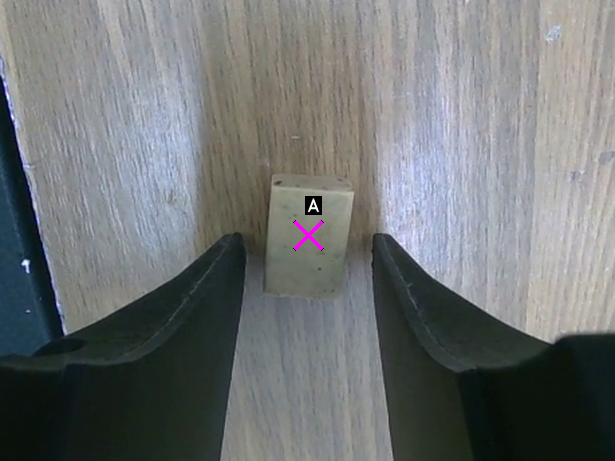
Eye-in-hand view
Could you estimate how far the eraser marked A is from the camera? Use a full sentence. The range from the camera to the eraser marked A is 140 mm.
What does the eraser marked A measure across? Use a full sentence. The eraser marked A has a width of 21 mm.
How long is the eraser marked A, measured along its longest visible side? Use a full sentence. The physical length of the eraser marked A comes to roughly 33 mm.
